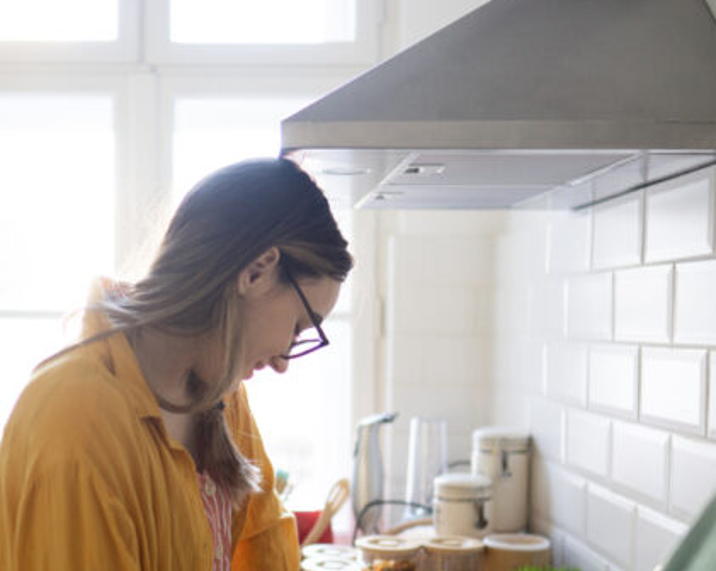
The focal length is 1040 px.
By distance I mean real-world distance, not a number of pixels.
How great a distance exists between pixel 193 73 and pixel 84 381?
156cm

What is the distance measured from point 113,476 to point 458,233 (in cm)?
152

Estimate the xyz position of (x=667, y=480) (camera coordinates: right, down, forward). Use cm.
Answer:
(42, 27, 145)

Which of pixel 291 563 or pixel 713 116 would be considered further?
pixel 291 563

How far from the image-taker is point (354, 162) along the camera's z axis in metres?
1.29

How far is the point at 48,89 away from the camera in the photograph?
2.47 metres

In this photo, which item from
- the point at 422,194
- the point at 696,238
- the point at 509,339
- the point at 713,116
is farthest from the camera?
the point at 509,339

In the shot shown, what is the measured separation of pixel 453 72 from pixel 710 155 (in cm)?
30

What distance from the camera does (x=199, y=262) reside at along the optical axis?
4.01 feet

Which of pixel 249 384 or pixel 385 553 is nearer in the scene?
pixel 385 553

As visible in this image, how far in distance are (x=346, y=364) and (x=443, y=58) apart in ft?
4.73

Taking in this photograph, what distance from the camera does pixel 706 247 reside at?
1349mm

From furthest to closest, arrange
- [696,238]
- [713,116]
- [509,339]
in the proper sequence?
[509,339]
[696,238]
[713,116]

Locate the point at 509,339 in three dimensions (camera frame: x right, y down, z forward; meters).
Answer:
(0.33, 0.12, 2.31)

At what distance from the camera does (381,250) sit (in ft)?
8.32

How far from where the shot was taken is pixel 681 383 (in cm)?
142

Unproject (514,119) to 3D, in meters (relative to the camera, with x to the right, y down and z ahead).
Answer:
(0.16, -0.18, 1.15)

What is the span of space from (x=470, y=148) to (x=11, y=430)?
0.58 m

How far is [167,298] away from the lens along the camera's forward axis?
3.99 feet

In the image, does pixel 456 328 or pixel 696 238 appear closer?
pixel 696 238

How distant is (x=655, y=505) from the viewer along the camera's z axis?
1.50m

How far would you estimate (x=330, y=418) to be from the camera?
8.46ft

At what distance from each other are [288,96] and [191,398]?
1371mm
